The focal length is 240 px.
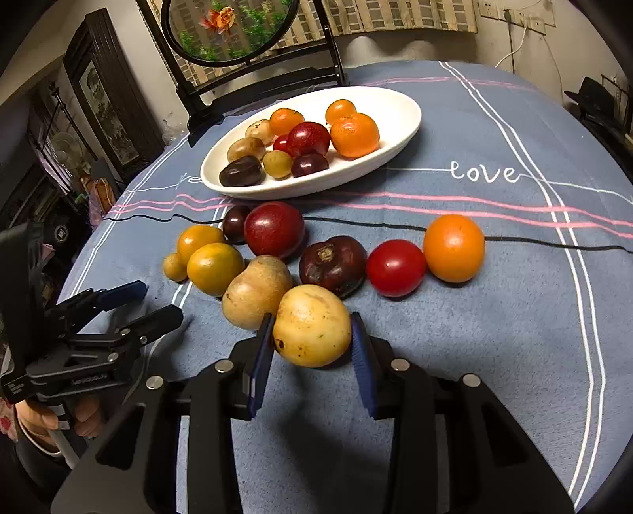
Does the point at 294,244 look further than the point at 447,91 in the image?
No

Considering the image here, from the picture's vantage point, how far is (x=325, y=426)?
0.325 ft

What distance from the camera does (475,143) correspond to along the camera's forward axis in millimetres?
182

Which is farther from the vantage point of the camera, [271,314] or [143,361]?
[143,361]

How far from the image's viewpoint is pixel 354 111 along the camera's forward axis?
242mm

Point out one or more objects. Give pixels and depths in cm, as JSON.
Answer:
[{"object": "white oval plate", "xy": [400, 119], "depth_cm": 22.1}, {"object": "pale yellow-tan fruit", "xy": [311, 325], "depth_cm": 10.0}, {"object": "red tomato", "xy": [395, 268], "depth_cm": 11.9}]

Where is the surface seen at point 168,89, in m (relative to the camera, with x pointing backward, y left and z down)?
(-1.006, 0.878, -1.021)

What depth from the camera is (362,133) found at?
0.615ft

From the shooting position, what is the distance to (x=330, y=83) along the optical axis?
1.425 feet

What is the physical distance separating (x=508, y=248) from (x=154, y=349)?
0.267 metres

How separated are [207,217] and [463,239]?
23.6cm

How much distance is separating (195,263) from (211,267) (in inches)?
0.51

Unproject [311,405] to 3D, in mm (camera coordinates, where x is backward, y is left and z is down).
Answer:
(-108, 1, 75)

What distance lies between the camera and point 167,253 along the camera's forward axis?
0.228 meters

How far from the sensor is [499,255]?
121 millimetres

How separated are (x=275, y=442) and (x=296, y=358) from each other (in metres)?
0.054

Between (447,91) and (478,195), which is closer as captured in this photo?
(478,195)

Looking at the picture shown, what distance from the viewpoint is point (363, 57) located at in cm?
75.9
